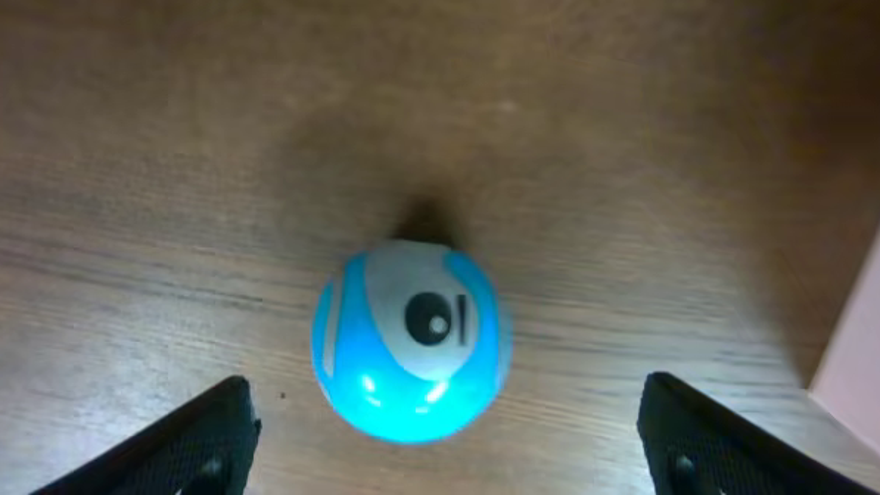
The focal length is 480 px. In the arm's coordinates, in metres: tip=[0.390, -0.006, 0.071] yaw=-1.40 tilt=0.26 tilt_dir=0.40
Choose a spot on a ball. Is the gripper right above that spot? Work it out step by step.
Ball: at (410, 335)
Where the gripper would land: (456, 342)
Error right in the image ~ -0.011 m
Error up in the image ~ 0.002 m
Image right, in the arm's axes = (cos(yaw), sin(yaw)) = (cos(-1.40), sin(-1.40)) = (0.170, -0.985)
Image up, in the arm's axes = (-sin(yaw), cos(yaw)) = (0.985, 0.170)
Move = error right * image right + error up * image up = -0.011 * (0.170, -0.985) + 0.002 * (0.985, 0.170) = (0.000, 0.011) m
New position = tip + move = (0.390, -0.006) + (0.000, 0.011) = (0.390, 0.005) m
Length of the move = sqrt(0.000**2 + 0.011**2) = 0.011 m
Lined up (within 0.02 m)? 0.011 < 0.02, so yes
